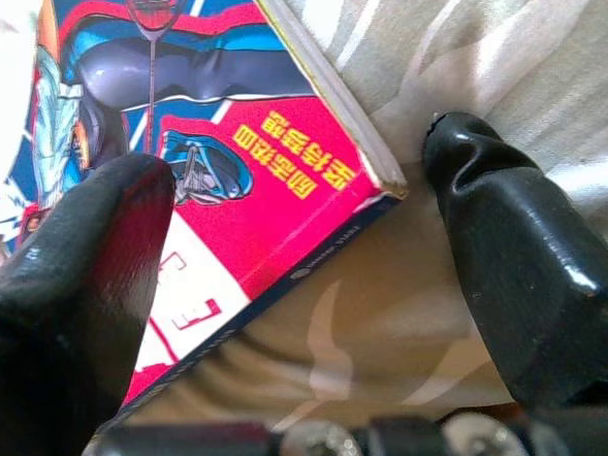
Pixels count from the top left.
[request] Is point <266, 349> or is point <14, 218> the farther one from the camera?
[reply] Point <14, 218> is the more distant one.
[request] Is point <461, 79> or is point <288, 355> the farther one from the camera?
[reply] Point <288, 355> is the more distant one.
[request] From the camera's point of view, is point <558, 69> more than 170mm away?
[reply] no
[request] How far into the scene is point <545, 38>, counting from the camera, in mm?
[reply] 83mm from the camera.
